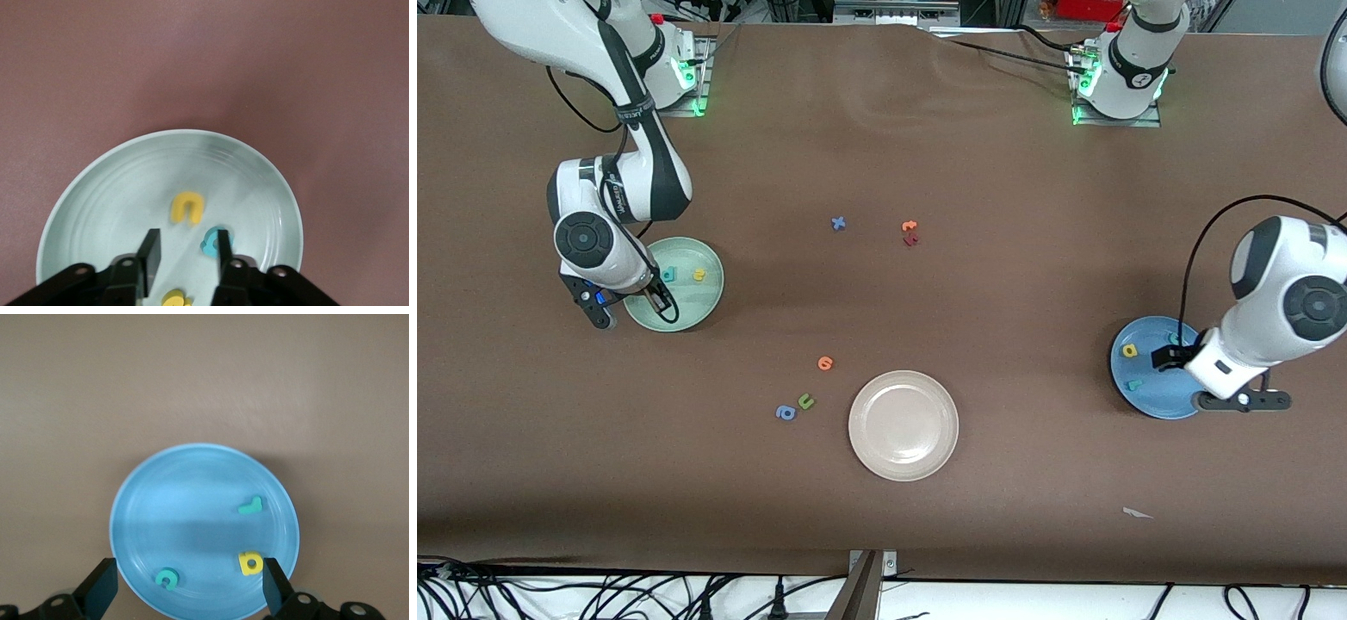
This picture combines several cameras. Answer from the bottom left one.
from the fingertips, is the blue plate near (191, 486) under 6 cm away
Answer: Nope
